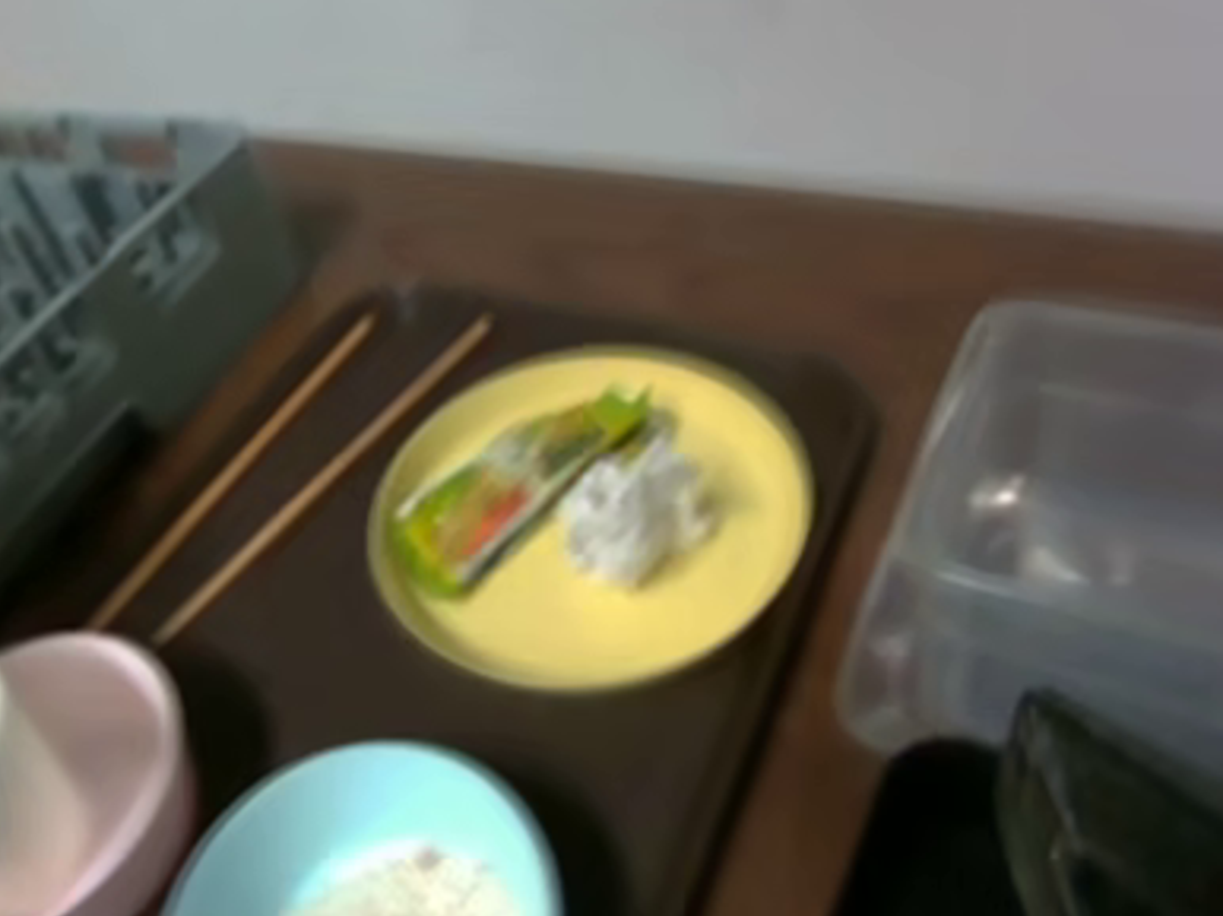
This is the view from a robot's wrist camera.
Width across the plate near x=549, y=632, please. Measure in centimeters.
About 18.3cm.
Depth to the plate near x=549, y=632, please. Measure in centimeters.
About 41.2cm.
